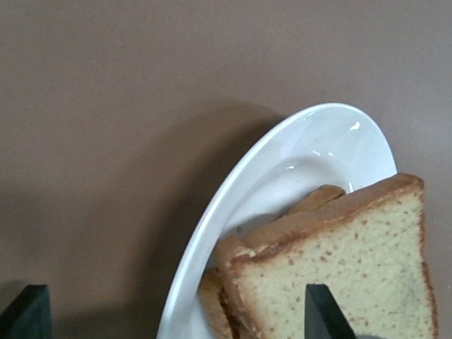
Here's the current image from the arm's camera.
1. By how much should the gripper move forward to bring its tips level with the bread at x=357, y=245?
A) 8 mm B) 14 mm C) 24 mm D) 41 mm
D)
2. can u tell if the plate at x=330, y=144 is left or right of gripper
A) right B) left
A)
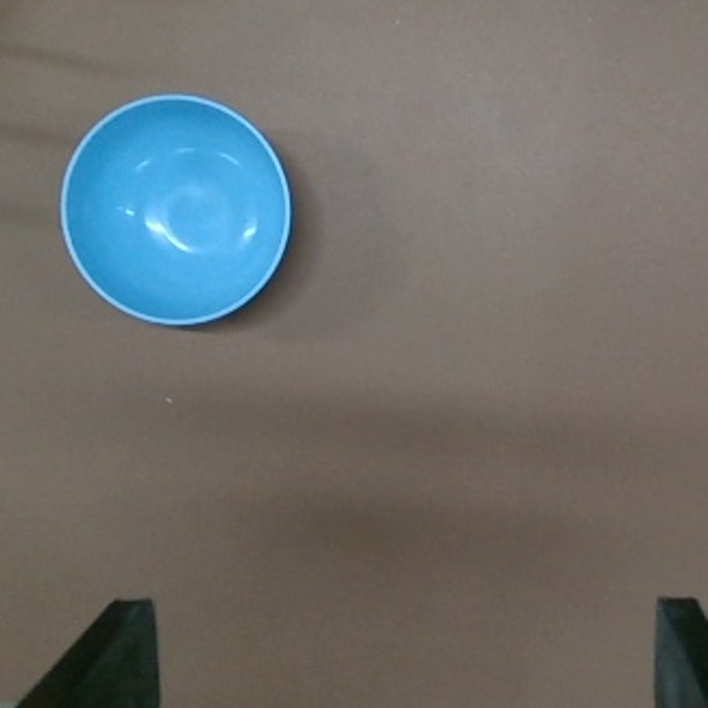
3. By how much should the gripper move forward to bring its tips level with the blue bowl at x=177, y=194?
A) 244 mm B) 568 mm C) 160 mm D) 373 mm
D)
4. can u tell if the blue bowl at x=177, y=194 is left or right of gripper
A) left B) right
A)
